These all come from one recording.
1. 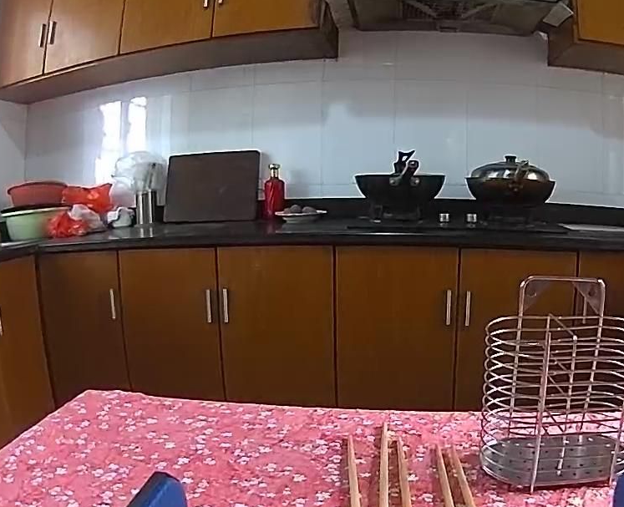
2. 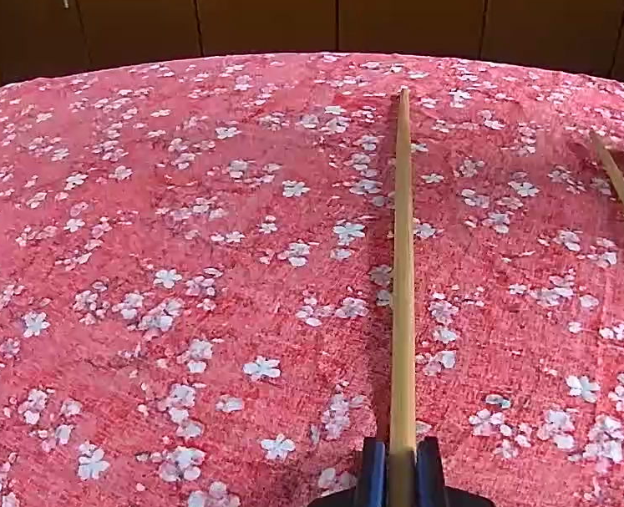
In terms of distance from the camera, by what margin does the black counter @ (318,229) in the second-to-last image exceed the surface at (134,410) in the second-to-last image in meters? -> 1.10
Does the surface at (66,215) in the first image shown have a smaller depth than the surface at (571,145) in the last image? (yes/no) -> No
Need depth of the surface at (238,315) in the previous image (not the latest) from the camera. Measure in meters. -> 1.62
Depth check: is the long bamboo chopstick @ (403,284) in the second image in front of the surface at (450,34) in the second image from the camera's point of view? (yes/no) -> Yes
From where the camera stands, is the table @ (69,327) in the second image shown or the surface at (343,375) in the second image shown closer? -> surface at (343,375) in the second image shown
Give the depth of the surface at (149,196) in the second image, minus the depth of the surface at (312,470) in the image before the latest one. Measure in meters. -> -0.20
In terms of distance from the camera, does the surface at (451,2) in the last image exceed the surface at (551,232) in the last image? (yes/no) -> Yes
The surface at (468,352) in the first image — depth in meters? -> 1.51
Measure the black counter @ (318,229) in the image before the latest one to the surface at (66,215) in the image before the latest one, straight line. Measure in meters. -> 1.14
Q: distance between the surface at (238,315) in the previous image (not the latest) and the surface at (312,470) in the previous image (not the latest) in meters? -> 1.22
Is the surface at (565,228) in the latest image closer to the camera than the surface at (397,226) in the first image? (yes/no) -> Yes
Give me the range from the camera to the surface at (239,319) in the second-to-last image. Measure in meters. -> 1.62
